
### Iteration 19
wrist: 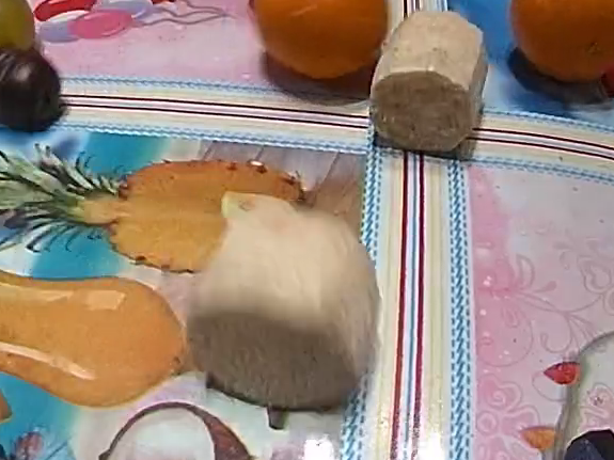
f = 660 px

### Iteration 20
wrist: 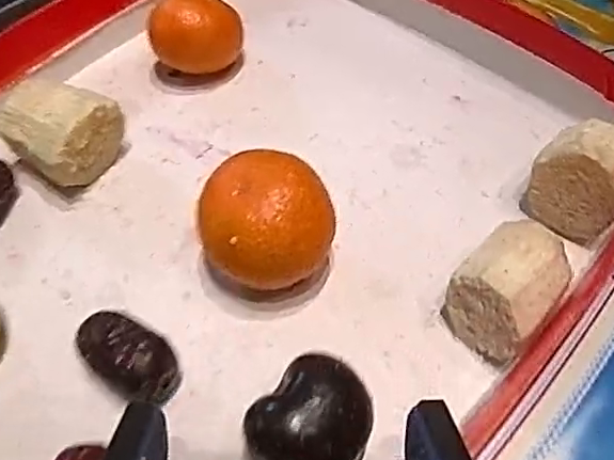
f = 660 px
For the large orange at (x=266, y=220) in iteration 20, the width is 36mm.
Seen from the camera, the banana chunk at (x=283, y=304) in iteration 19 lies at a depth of 104mm.
